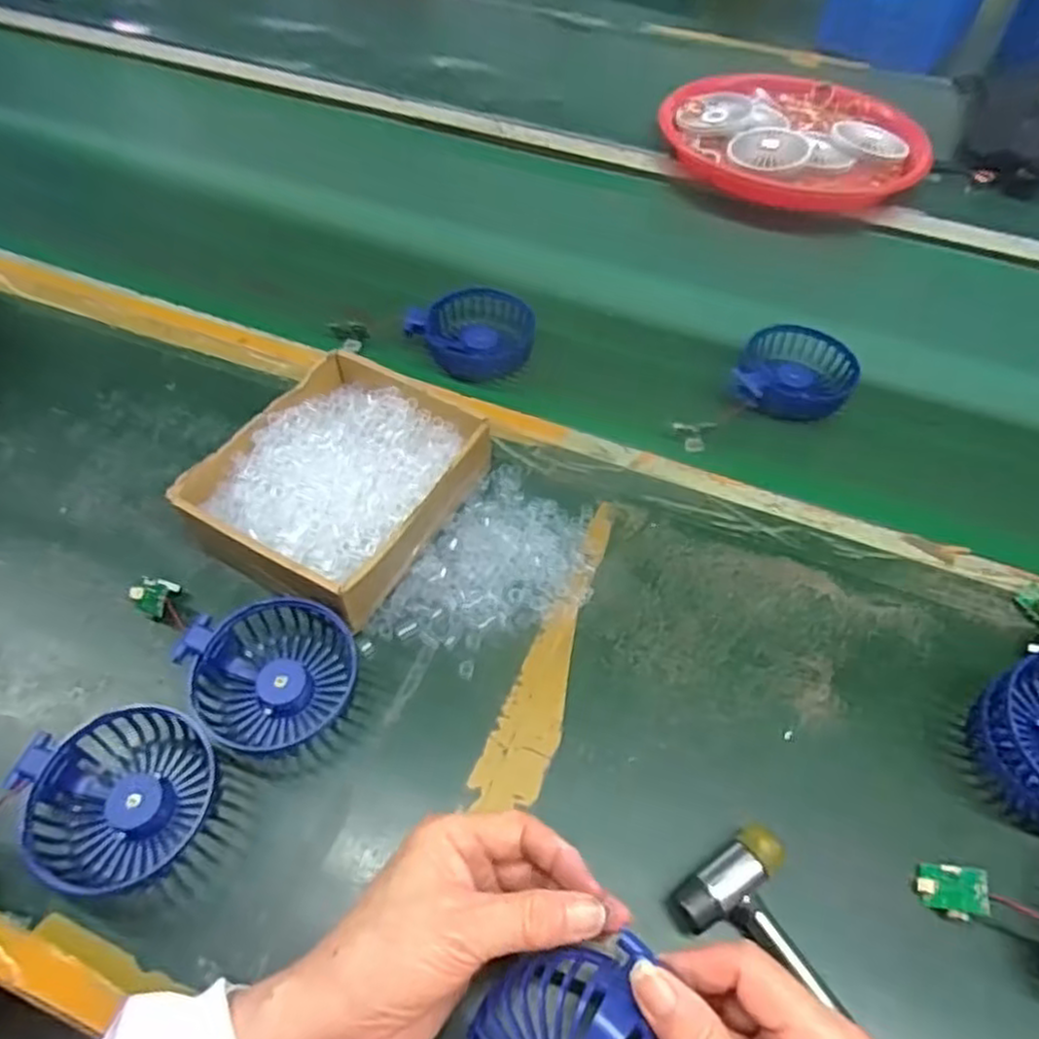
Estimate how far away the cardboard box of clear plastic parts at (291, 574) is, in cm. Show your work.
Edges: (407, 379), (250, 577)
Real size ≈ 17.3 cm
Size in pixels = √((407 - 250)² + (577 - 379)²) = 253 px
Focal length ≈ 720 px
Depth = focal length · real size / size in pixels = 720 · 17.3 / 253 = 49.2 cm
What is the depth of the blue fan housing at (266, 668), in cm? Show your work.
Edges: (173, 660), (358, 660)
Real size ≈ 11.0 cm
Size in pixels = 358 - 173 = 185 px
Depth = focal length · real size / size in pixels = 720 · 11.0 / 185 = 42.8 cm
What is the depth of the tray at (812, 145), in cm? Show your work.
Edges: (656, 119), (930, 169)
Real size ≈ 31.1 cm
Size in pixels = √((930 - 656)² + (169 - 119)²) = 279 px
Depth = focal length · real size / size in pixels = 720 · 31.1 / 279 = 80.3 cm
